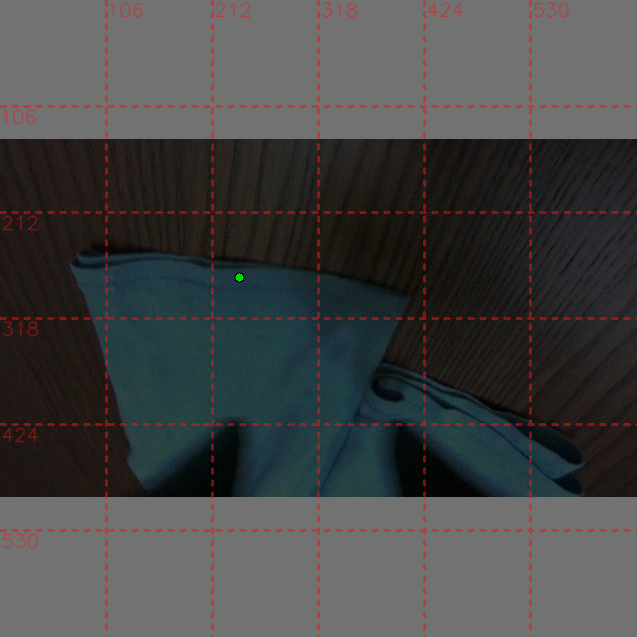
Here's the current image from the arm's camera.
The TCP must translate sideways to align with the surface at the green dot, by 3.3 centimetres left.
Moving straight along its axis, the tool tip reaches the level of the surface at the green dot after 6.2 centimetres.
